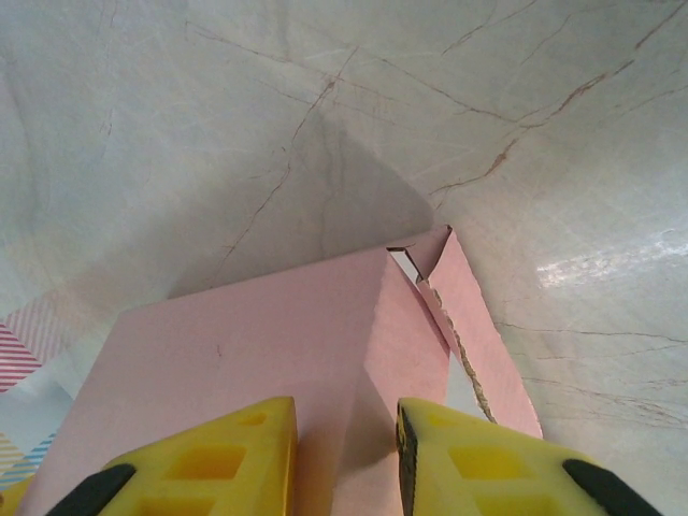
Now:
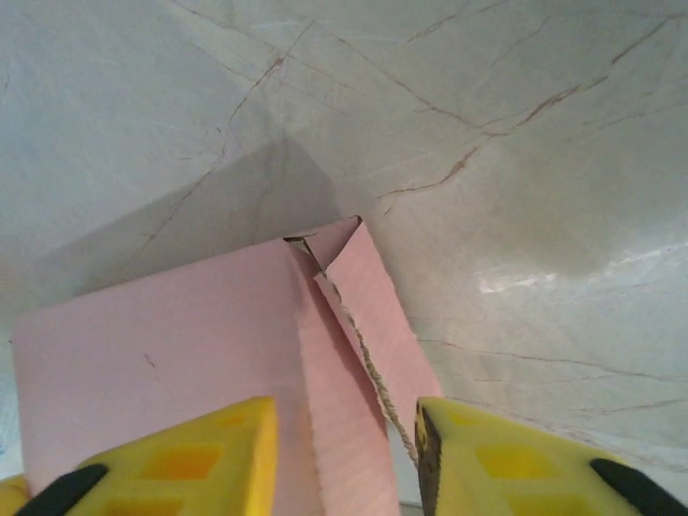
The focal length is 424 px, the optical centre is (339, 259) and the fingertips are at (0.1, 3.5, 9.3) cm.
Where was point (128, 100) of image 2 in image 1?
[206, 133]
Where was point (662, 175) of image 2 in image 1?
out of view
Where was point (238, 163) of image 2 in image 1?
[302, 177]
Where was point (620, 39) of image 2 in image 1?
[641, 25]
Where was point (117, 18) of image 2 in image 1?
[194, 66]
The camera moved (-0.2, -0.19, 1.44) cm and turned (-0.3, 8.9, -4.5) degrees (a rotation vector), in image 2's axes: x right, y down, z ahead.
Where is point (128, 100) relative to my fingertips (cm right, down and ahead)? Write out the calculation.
In image 1: (206, 133)
Lens distortion: small, but the parallax is too slight for a reliable depth
Depth ≈ 14.0 cm
Right of the camera = (x - centre x) · depth / focal length = (128 - 339) · 14.0 / 424 = -7.0 cm
Down from the camera = (y - centre y) · depth / focal length = (100 - 259) · 14.0 / 424 = -5.2 cm
From the fingertips = (right, down, depth) - fingertips = (-7.0, -5.2, 14.0) - (0.1, 3.5, 9.3) = (-7.1, -8.7, 4.7) cm
If I closed now, would that point be between the fingertips? no
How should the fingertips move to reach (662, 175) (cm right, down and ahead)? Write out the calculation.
In image 1: out of view, so can't triangulate
Depth ≈ 8.5 cm
Right of the camera = (x - centre x) · depth / focal length = (662 - 339) · 8.5 / 424 = 6.5 cm
Down from the camera = (y - centre y) · depth / focal length = (175 - 259) · 8.5 / 424 = -1.7 cm
From the fingertips = (right, down, depth) - fingertips = (6.5, -1.7, 8.5) - (0.1, 3.5, 9.3) = (6.4, -5.2, -0.8) cm
If I closed now, would that point be between the fingertips? no
